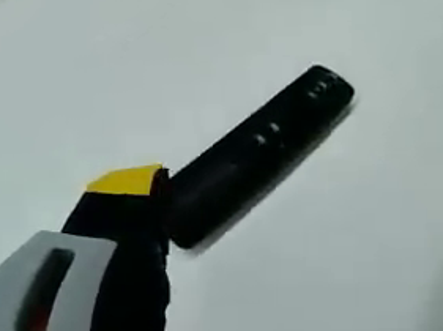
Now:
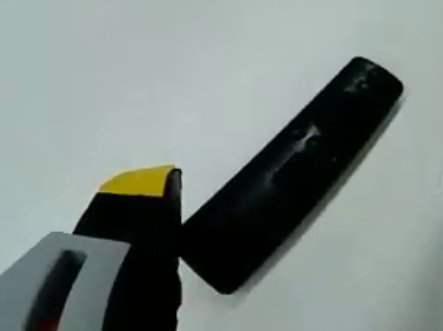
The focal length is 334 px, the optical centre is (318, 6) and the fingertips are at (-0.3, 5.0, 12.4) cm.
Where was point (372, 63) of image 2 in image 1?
[328, 71]
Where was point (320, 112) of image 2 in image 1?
[276, 111]
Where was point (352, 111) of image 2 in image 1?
[305, 112]
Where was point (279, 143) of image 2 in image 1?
[241, 133]
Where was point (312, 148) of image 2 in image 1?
[268, 139]
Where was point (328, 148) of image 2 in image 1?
[281, 140]
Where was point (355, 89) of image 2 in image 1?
[311, 93]
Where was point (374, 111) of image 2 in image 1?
[326, 111]
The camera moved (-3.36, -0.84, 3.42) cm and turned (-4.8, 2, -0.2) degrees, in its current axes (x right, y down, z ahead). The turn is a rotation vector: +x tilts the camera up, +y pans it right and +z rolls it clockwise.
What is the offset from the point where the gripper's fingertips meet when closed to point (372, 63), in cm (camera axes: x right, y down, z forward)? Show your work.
Same point in image 1: (328, 71)
Lens distortion: small
Corrected for the turn = (328, 71) rotated by (4.8, -2, 0.2) degrees = (316, 42)
Parallax in x = 316 - 372 = -56 px
Pixels from centre = 316 - 318 = -2 px
Depth = (focal length * move right - pixels from centre * move ahead) / parallax = (334 * (-3.36) - (-2) * 3.42) / (-56) = (-1122.24 - (-6.84)) / (-56) = -1115.4 / (-56) = 19.9 cm
Right of the camera = (x - centre x) * depth / focal length = (372 - 318) * 19.9 / 334 = 3.2 cm
Down from the camera = (y - centre y) * depth / focal length = (63 - 6) * 19.9 / 334 = 3.4 cm
From the fingertips = (right, down, depth) - fingertips = (3.2, 3.4, 19.9) - (-0.3, 5.0, 12.4) = (3.5, -1.6, 7.5) cm
Is that point where the fingertips would close? no
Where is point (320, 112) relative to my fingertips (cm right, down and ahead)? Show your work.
Same point in image 1: (276, 111)
Lens distortion: small
Corrected for the turn = (276, 111) rotated by (4.8, -2, 0.2) degrees = (265, 81)
Parallax in x = 265 - 320 = -55 px
Pixels from centre = 265 - 318 = -53 px
Depth = (focal length * move right - pixels from centre * move ahead) / parallax = (334 * (-3.36) - (-53) * 3.42) / (-55) = (-1122.24 - (-181.26)) / (-55) = -940.98 / (-55) = 17.1 cm
Right of the camera ≈ 0.1 cm
Down from the camera ≈ 5.6 cm
From the fingertips = (right, down, depth) - fingertips = (0.1, 5.6, 17.1) - (-0.3, 5.0, 12.4) = (0.4, 0.6, 4.7) cm
Is that point where the fingertips would close? no
